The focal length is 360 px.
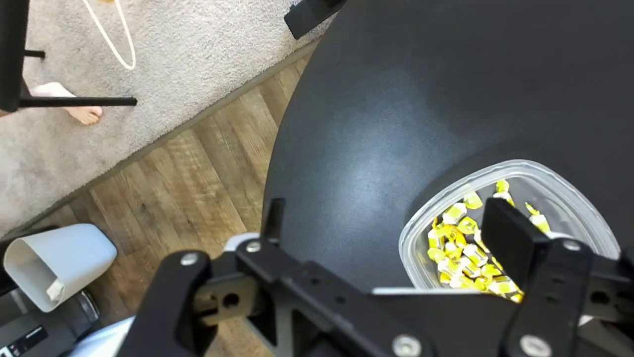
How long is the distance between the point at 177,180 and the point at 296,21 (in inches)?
28.04

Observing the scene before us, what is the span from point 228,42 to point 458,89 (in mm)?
976

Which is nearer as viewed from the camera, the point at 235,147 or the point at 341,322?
the point at 341,322

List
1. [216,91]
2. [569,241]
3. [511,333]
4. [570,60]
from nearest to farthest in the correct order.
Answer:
[511,333], [569,241], [570,60], [216,91]

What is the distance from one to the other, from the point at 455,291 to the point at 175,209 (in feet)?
4.648

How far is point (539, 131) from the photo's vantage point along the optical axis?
1.220 feet

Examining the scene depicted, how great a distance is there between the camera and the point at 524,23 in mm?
358

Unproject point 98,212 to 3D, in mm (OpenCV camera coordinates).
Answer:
(-902, 135, 1489)

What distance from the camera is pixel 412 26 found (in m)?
0.387

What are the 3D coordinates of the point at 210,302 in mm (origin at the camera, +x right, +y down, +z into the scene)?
(-33, 38, 111)

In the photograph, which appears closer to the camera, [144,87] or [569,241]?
[569,241]

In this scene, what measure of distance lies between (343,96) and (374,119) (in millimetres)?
44

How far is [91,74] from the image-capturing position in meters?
1.332

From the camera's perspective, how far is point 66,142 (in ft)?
4.682

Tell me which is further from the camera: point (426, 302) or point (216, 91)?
point (216, 91)

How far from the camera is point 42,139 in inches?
57.22

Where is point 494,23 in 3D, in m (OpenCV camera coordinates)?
(0.176, -0.157, 0.365)

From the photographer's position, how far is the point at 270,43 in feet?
3.790

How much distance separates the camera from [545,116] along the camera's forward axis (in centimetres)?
36.8

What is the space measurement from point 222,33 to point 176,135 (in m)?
0.397

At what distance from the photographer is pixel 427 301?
0.306 ft

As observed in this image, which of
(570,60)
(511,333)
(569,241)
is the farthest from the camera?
(570,60)

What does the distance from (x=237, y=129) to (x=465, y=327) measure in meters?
1.223
